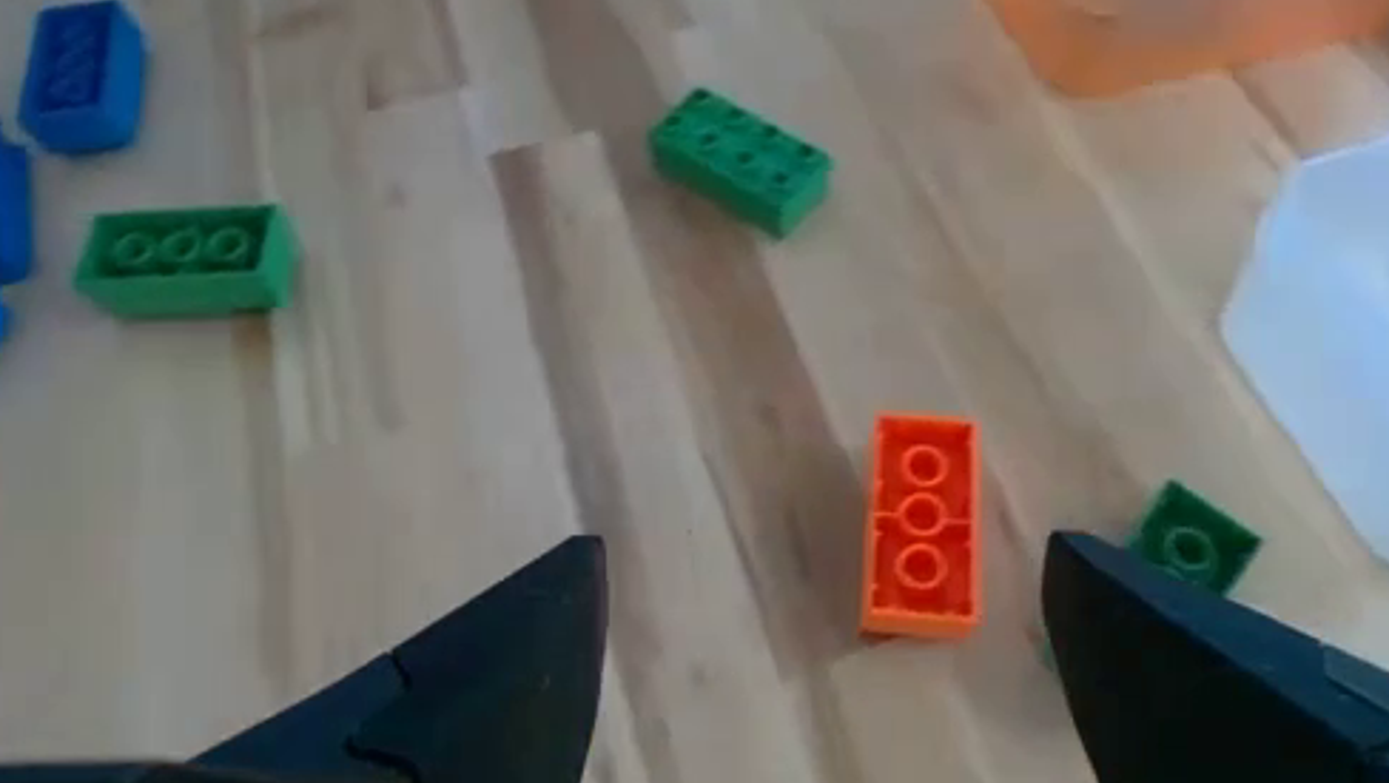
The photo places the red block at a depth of 27.7cm.
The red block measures 3.2cm across.
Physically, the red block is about 6.7cm in length.
